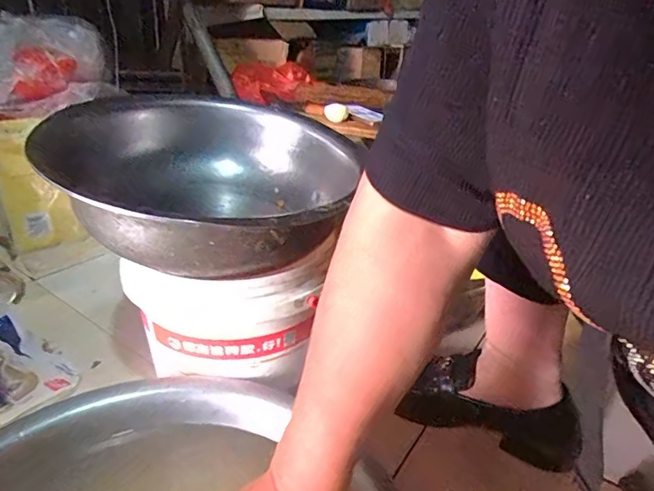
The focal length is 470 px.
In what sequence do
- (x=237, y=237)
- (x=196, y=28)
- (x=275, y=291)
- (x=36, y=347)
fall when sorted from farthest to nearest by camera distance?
1. (x=196, y=28)
2. (x=36, y=347)
3. (x=275, y=291)
4. (x=237, y=237)

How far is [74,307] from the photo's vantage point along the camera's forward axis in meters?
0.809

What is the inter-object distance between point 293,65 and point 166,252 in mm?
1220

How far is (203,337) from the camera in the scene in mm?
476

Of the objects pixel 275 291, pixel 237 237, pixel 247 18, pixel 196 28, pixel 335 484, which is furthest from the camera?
pixel 247 18

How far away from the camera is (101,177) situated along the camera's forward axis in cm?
54.6

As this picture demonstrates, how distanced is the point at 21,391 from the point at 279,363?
0.340 m

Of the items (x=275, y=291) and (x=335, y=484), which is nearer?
(x=335, y=484)

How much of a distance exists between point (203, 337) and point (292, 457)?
204mm

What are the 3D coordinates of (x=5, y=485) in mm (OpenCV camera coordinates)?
(-272, 203, 398)

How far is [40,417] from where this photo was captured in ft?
1.444

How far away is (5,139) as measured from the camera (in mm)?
869

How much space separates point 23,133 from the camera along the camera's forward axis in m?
0.922

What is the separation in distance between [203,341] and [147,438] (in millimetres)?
106

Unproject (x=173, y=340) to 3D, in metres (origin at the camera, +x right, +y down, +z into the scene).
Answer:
(-0.161, 0.099, 0.494)

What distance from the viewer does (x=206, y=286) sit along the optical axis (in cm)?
45.7

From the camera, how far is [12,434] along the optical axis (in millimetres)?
421

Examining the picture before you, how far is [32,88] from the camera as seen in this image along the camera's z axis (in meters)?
1.017

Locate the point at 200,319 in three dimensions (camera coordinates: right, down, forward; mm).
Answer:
(-126, 73, 471)

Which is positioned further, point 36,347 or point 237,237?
point 36,347

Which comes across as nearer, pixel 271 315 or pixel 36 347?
pixel 271 315

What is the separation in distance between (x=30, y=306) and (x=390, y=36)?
173.9 centimetres

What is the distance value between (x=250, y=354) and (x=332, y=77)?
1.469 metres
